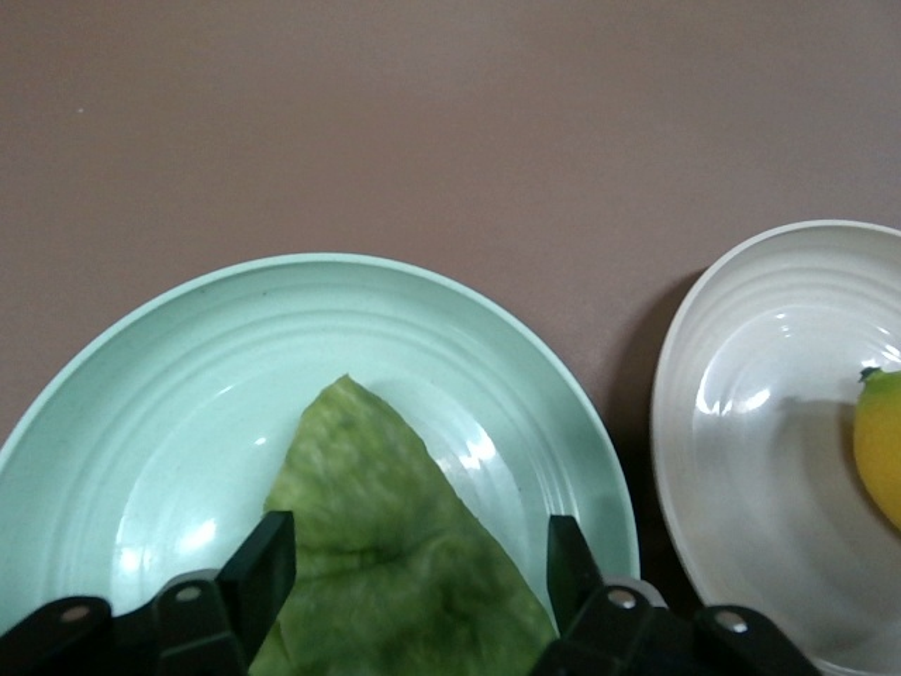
Input: In this photo, which way must the mint green plate at <138, 465> travel vertically to reach the green lettuce: up or down?
Output: down
Input: To place the green lettuce at the lemon, would a person move it down or up in the picture?
Output: up
Input: If the lemon is moved to line up with the still gripper, must that move be to the right?
Output: no
Input: Judging by the picture, is the gripper right of the mint green plate at <138, 465> or left of it?
Output: right
Input: Seen from the wrist camera, is moving the mint green plate at <138, 465> toward the green lettuce a move to the right or to the left?
Output: right
